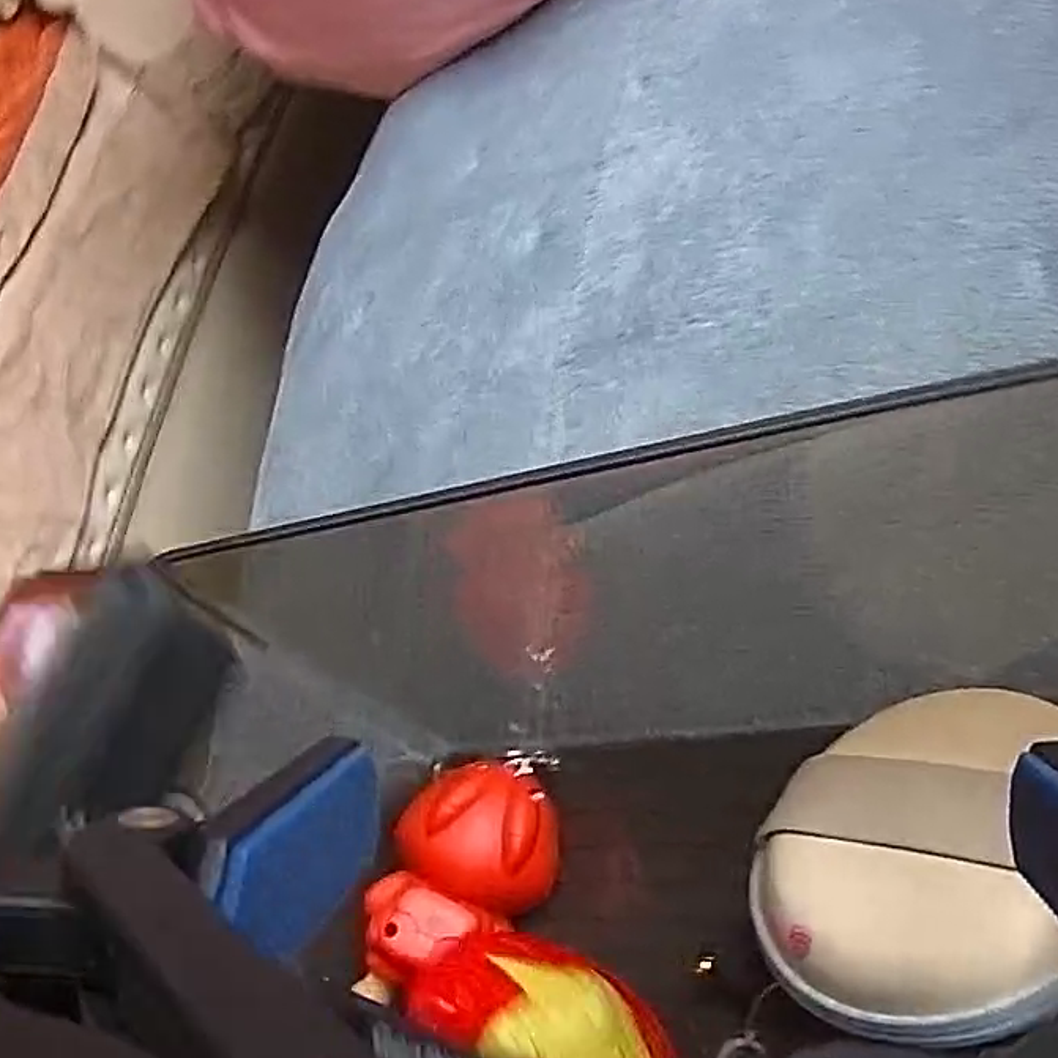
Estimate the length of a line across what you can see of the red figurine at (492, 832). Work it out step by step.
True span ≈ 5.1 cm
Edge pixels: (417, 795), (559, 866)
Span in pixels = √((559 - 417)² + (866 - 795)²) = 159 px
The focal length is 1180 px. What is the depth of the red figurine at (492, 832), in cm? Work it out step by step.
Depth = focal length × true span / span in pixels = 1180 × 5.1 / 159 = 37.8 cm
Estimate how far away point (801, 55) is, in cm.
55.3
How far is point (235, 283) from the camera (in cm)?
103.3
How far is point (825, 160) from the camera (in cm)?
50.1
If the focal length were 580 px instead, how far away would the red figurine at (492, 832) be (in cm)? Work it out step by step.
Depth = focal length × true span / span in pixels = 580 × 5.1 / 159 = 18.6 cm
